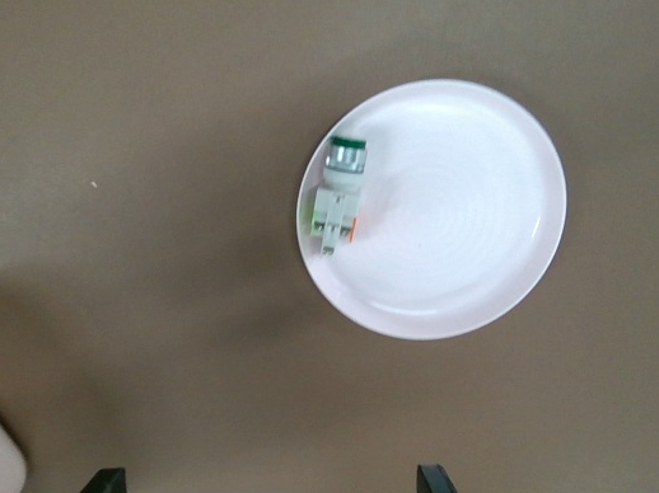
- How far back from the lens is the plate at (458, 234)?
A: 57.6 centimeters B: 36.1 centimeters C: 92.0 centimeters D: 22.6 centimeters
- B
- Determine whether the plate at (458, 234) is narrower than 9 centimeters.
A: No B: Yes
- A
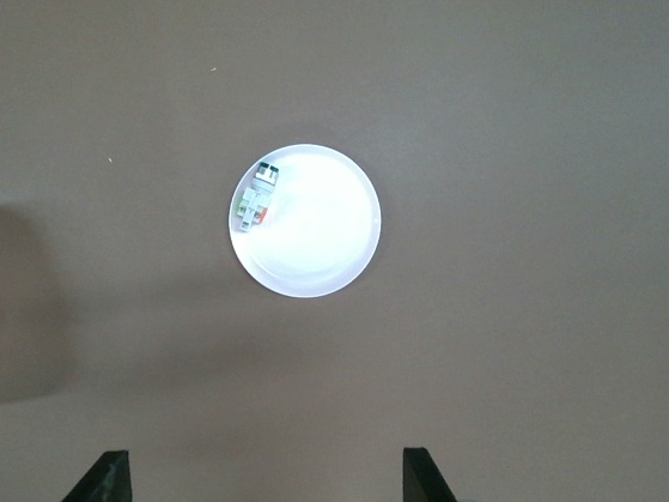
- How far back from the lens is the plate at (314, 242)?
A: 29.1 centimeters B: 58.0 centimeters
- B
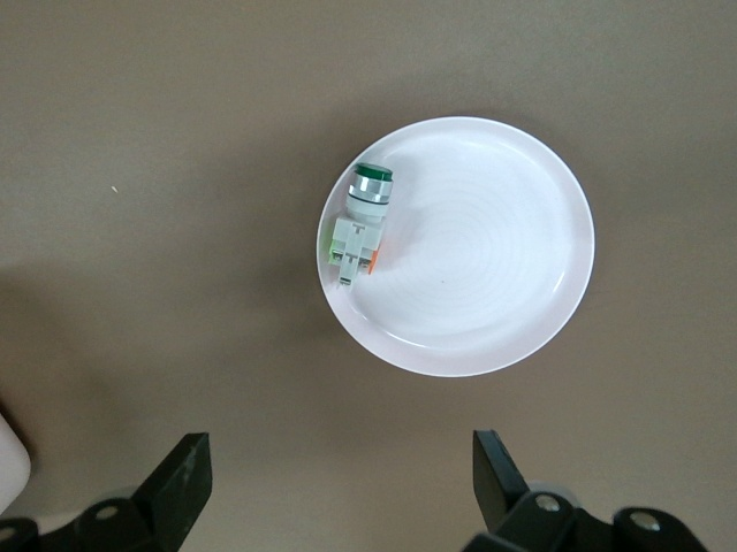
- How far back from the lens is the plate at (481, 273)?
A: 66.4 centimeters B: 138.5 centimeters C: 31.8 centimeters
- C
